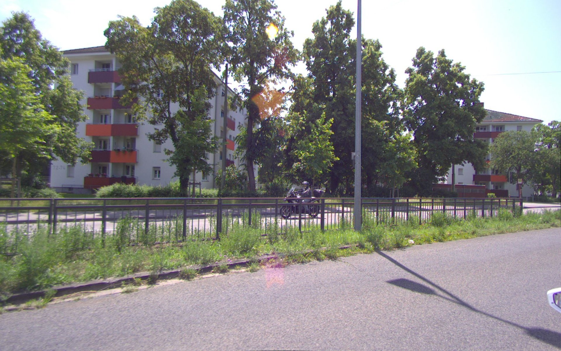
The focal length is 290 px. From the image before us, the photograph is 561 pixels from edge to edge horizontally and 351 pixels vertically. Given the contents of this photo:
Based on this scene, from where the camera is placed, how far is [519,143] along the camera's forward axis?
43.1 m

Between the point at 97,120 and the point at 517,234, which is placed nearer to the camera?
the point at 517,234

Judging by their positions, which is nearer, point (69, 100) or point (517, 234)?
point (517, 234)

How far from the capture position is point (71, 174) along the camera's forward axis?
30639 mm

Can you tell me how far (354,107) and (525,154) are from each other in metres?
46.3

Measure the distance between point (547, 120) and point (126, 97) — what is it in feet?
192

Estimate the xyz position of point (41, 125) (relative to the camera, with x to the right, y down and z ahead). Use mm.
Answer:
(-10492, -2185, 12544)

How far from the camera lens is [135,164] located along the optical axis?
29418mm

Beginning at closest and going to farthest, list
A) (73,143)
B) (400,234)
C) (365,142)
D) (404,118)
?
(400,234) → (73,143) → (365,142) → (404,118)

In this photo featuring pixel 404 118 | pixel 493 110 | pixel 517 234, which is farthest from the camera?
pixel 493 110

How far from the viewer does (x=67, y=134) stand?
61.3 ft

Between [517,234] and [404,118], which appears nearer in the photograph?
[517,234]

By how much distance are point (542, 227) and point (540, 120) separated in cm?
5802

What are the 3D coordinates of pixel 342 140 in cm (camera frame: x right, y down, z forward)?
(539, -320, 2611)

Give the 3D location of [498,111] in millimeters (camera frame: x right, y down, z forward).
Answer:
(43603, -12849, 58019)

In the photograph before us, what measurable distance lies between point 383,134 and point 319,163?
45.6 feet

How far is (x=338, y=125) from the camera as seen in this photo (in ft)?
82.5

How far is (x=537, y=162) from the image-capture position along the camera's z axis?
41238 mm

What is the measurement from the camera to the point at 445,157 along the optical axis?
34.3 metres

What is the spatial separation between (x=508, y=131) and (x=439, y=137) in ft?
73.3

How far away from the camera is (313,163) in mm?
19002

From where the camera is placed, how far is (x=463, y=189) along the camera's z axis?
136 feet

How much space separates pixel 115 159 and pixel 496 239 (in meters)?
32.6
